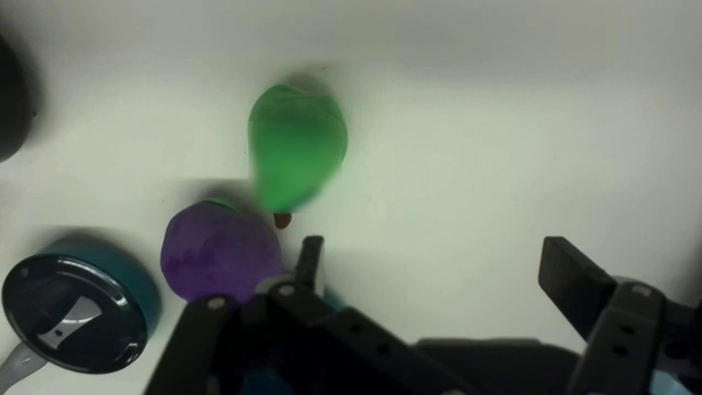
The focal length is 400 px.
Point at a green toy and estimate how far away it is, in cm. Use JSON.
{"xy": [298, 137], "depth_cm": 22.2}
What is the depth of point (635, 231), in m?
0.304
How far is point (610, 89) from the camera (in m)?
0.265
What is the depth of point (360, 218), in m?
0.309
